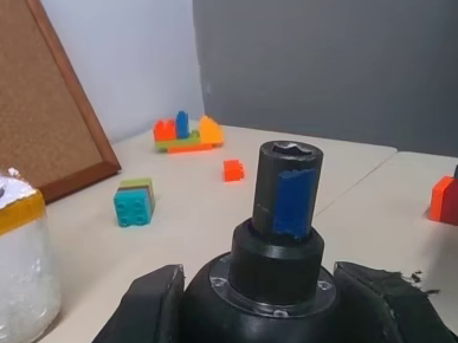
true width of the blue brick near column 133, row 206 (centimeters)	3.4
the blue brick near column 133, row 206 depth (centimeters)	45.9
